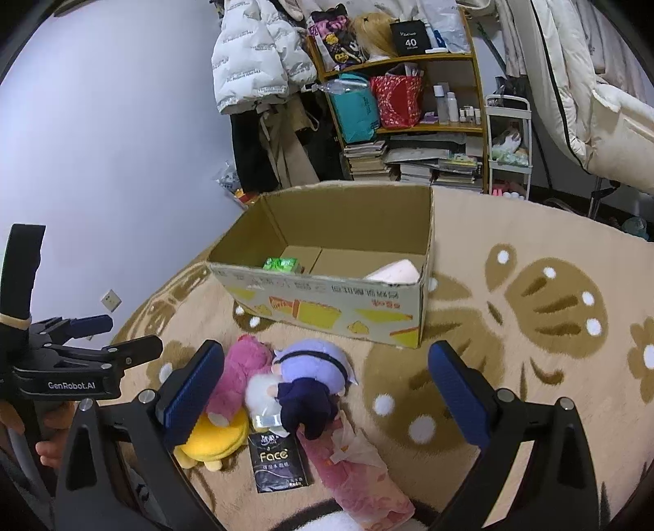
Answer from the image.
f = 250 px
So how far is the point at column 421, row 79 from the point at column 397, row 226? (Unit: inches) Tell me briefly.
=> Roughly 37.6 inches.
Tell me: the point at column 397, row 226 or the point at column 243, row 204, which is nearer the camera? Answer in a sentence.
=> The point at column 397, row 226 is nearer the lens.
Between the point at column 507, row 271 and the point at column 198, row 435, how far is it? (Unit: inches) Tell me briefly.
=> Best guess: 15.7 inches.
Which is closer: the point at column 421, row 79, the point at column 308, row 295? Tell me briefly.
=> The point at column 308, row 295.
